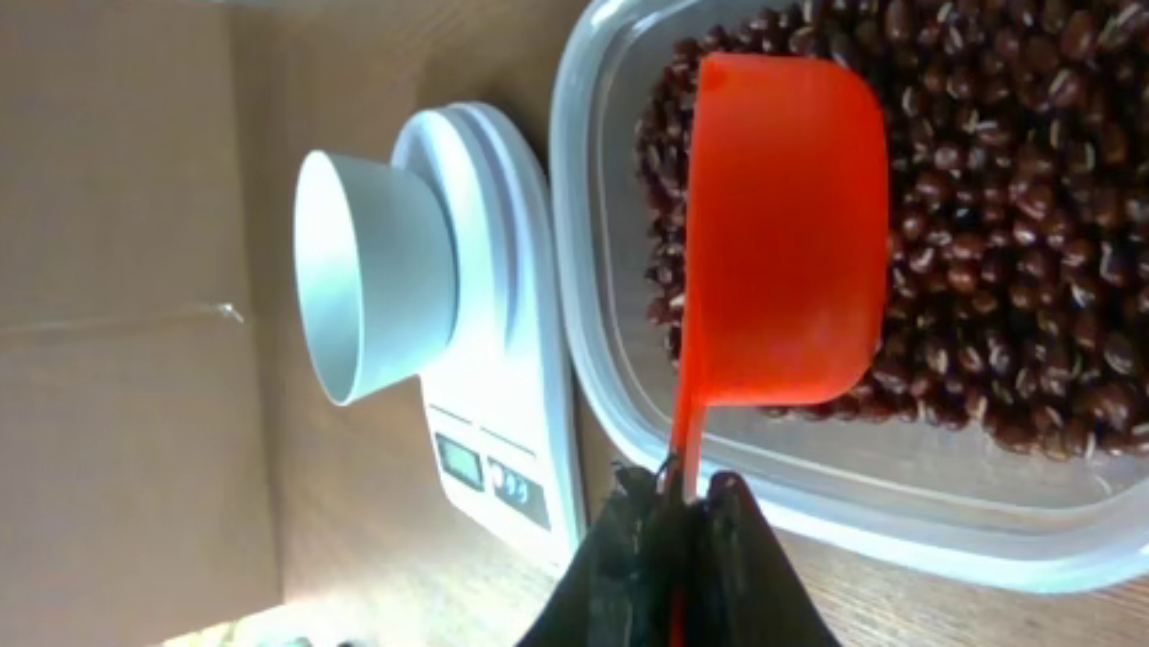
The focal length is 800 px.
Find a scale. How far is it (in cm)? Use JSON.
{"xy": [495, 382], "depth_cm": 37.5}
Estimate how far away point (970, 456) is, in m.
0.15
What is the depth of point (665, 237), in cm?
21.2
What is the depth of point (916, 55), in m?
0.15
